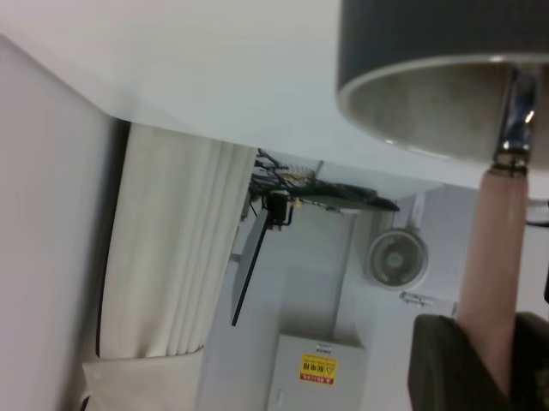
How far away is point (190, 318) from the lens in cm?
82.3

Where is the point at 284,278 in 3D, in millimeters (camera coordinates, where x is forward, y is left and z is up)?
(3387, -95, -448)

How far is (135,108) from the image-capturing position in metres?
0.603

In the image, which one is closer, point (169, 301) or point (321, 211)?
point (169, 301)

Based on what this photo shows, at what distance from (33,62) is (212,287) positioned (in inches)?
18.14

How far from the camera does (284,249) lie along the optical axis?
3.369 metres

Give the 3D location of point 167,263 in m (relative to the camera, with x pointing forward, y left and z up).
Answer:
(0.771, 0.151, -0.079)

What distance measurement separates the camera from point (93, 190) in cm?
71.3

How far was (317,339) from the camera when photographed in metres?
3.392

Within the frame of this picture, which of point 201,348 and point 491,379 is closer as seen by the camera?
point 491,379

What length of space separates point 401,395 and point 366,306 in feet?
1.971

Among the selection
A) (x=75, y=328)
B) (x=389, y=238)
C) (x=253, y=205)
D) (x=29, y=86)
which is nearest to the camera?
(x=29, y=86)

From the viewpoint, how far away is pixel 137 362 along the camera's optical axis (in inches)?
30.92

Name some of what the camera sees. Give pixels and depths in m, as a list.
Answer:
- pink spoon [494,248]: 0.124 m

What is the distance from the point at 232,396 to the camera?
3.449m

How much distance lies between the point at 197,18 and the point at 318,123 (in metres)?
0.220

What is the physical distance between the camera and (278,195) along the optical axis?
236.3cm

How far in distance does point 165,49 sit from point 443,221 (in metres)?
2.785
